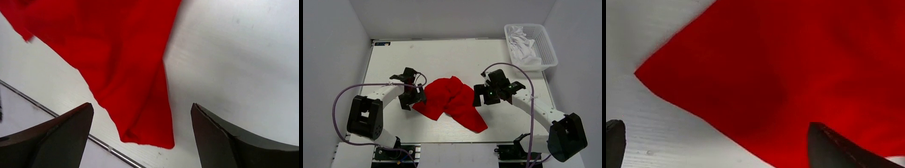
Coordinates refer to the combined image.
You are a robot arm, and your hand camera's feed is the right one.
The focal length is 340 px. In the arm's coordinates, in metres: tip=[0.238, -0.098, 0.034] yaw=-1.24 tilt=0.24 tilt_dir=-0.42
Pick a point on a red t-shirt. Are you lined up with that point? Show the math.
Red t-shirt: at (843, 36)
Going straight down, the gripper lands at: (709, 98)
Error right in the image ≈ 0.061 m
Error up in the image ≈ 0.032 m
Image right, in the arm's axes = (cos(yaw), sin(yaw)) = (cos(-1.24), sin(-1.24)) = (0.325, -0.946)
Image up, in the arm's axes = (-sin(yaw), cos(yaw)) = (0.946, 0.325)
Move = error right × image right + error up × image up = 0.061 × (0.325, -0.946) + 0.032 × (0.946, 0.325) = (0.050, -0.047) m
New position = tip + move = (0.238, -0.098) + (0.050, -0.047) = (0.288, -0.145) m
Distance to move = √(0.050² + (-0.047)²) = 0.069 m
Lined up (within 0.02 m)? 0.069 ≥ 0.02, so no
